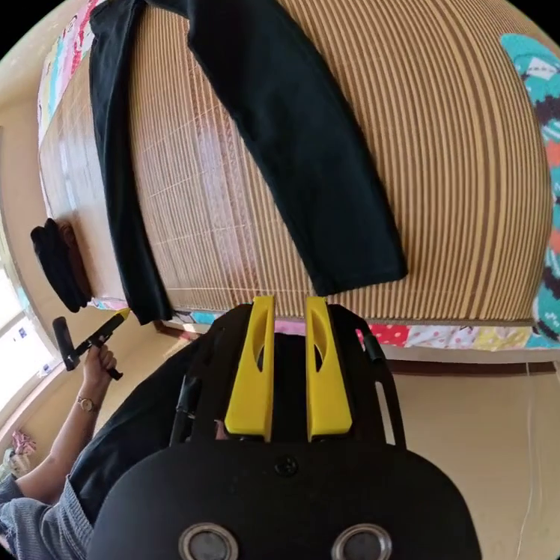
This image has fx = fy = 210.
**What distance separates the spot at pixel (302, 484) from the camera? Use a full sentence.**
The image puts the spot at pixel (302, 484) at a depth of 3.4 centimetres.

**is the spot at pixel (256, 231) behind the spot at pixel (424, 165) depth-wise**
yes

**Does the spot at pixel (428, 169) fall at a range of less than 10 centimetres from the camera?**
no

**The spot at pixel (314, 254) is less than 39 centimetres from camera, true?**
yes

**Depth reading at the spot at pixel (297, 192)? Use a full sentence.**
From the viewpoint of this photo, the spot at pixel (297, 192) is 23.3 centimetres away.

